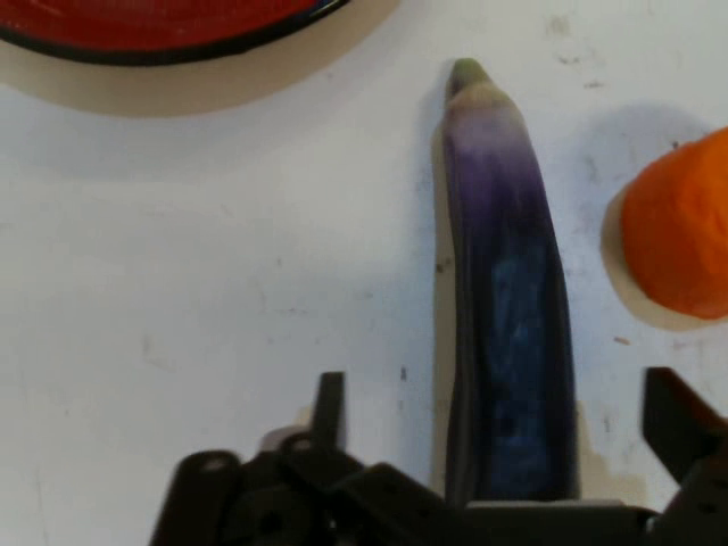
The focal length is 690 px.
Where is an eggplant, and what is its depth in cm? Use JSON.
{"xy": [512, 429], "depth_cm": 20.9}
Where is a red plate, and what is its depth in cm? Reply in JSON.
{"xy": [97, 31], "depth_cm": 25.1}
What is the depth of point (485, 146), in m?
0.23
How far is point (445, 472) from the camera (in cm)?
23.9
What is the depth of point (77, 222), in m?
0.26
